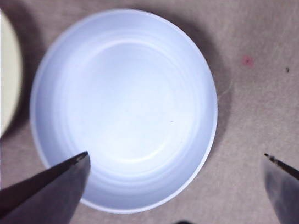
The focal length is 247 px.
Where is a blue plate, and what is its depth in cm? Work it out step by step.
Position in the image: (124, 109)
Edge pixels: (56, 40), (193, 178)
Apparent size = √((193 − 56)² + (178 − 40)²) = 194 px
Physical size ≈ 20.0 cm
Distance from the camera = focal length × physical size / apparent size = 247 × 20.0 / 194 = 25.5 cm
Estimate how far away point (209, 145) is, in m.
0.234
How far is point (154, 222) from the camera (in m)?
0.270
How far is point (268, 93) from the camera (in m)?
0.241
